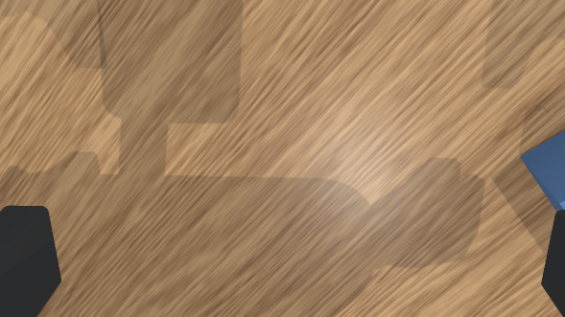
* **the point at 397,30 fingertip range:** 7 centimeters
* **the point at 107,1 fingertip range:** 10 centimeters
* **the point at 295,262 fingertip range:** 8 centimeters
